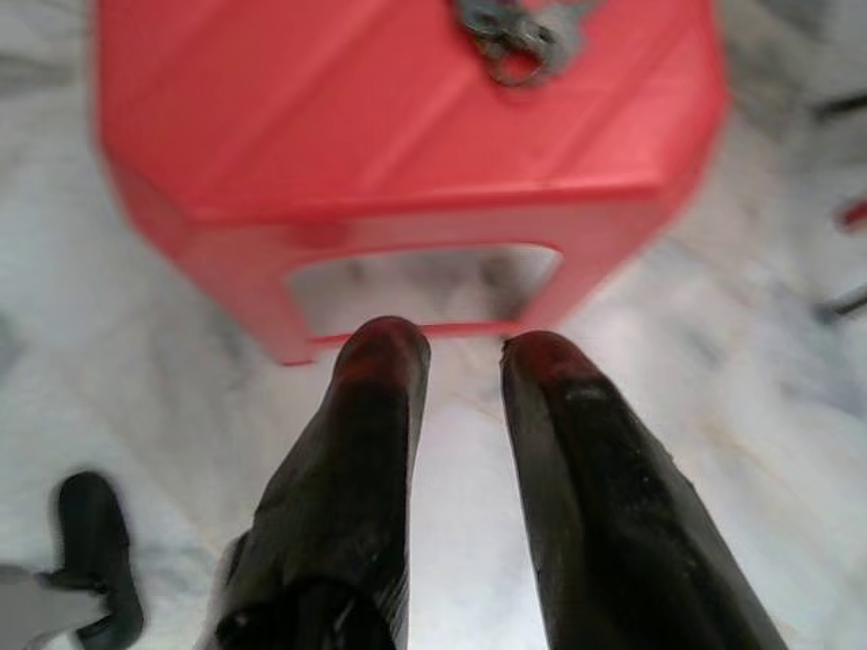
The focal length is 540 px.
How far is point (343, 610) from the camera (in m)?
0.06
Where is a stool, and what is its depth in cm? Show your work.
Position in the image: (285, 136)
Edges: (115, 182), (695, 182)
Size in pixels = 695 - 115 = 580 px
Real size ≈ 23.6 cm
Distance = focal length · real size / size in pixels = 540 · 23.6 / 580 = 22.0 cm
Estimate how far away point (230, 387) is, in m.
0.62
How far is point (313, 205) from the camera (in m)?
0.21
